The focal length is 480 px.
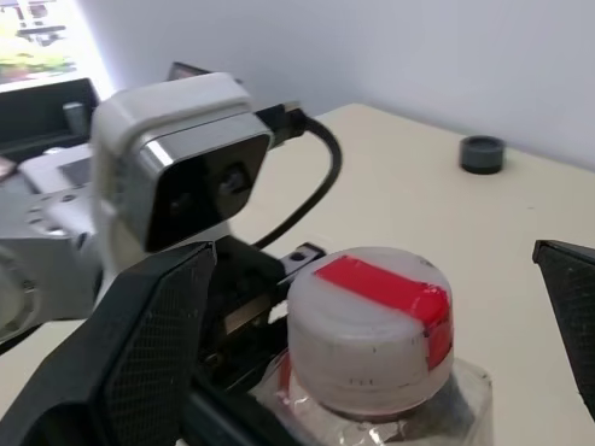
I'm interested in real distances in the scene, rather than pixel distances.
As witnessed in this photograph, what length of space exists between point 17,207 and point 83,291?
0.164ft

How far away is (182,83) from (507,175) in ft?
1.866

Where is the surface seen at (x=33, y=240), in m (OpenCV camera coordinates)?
(-0.115, 0.008, 0.212)

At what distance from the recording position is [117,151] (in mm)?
138

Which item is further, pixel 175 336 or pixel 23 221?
pixel 23 221

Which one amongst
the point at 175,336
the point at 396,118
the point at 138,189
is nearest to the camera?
the point at 175,336

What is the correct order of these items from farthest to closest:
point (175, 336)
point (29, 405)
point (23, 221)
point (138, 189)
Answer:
point (23, 221)
point (138, 189)
point (175, 336)
point (29, 405)

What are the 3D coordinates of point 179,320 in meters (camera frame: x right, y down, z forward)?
(-0.020, 0.016, 0.082)

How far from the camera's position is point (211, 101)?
147mm

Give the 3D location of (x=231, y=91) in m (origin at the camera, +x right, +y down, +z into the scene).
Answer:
(-0.021, -0.042, 0.153)

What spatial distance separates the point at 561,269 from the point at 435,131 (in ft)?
2.296

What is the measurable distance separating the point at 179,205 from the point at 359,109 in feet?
2.465

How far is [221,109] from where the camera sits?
0.149 m

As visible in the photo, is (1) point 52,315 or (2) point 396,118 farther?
(2) point 396,118

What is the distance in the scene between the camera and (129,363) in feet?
0.213

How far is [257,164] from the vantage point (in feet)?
0.520

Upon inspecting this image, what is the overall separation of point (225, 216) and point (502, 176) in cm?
54.4

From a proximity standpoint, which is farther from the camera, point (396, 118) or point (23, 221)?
point (396, 118)

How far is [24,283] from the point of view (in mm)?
221

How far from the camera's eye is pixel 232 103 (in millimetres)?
151

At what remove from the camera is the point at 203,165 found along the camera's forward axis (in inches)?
5.56

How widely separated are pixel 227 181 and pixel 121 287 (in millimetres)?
82

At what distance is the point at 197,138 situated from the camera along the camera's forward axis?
140mm
